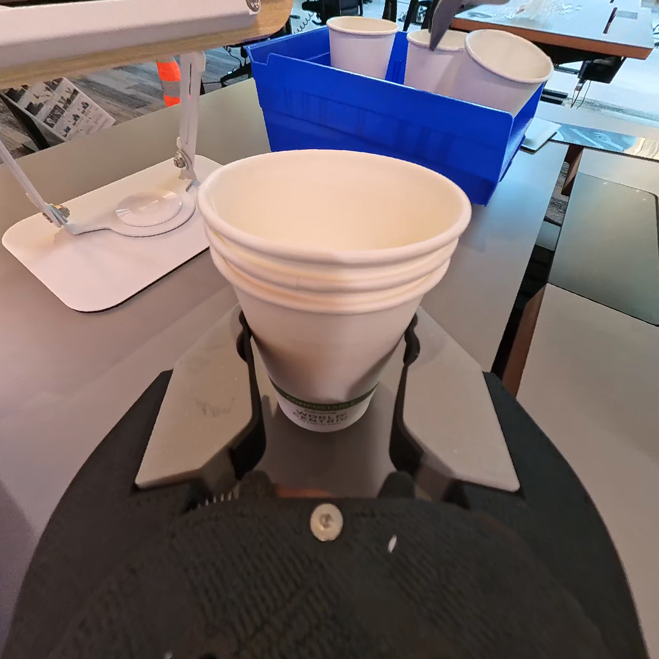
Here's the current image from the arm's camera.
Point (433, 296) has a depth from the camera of 243mm.
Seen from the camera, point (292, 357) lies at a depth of 101mm.
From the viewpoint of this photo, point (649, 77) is 3222mm away.
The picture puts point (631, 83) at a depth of 3106mm.
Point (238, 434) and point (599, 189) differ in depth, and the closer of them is point (238, 434).
